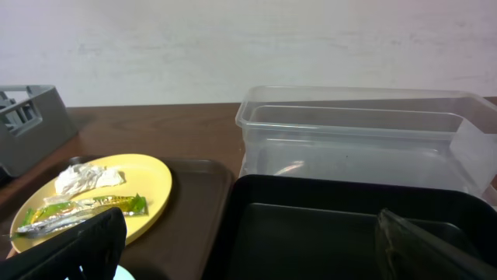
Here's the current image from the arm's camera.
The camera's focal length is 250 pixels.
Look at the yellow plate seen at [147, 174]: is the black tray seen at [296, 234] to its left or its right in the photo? right
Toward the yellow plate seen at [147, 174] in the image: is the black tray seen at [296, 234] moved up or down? up
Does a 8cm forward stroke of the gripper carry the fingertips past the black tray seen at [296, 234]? no
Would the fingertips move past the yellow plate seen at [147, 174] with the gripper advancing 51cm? yes
